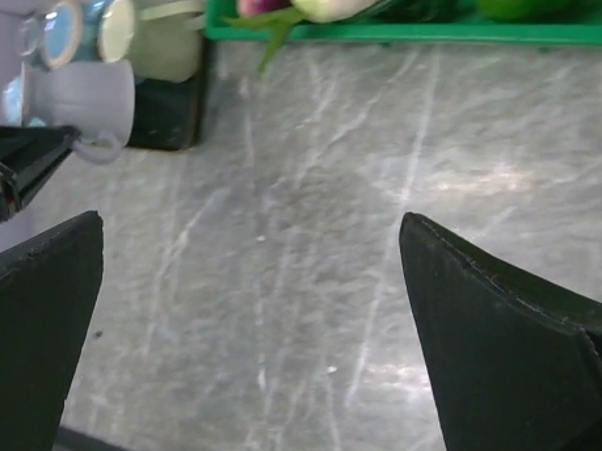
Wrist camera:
Tell me whether the handle located at 95,154 is left or right of the end effector.
a: left
b: right
a
Is the mug located at 144,32 less than 100cm from where the fingers end?
a: Yes
b: No
a
Suppose you drive the end effector forward by 51cm. Would you still come up short of the handle located at 95,154?
a: No
b: Yes
a
